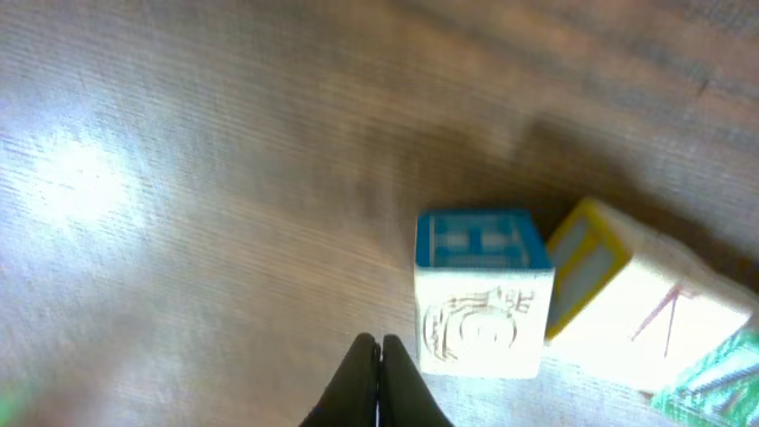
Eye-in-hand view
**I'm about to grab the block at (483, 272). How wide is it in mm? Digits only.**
29

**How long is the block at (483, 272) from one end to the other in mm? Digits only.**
42

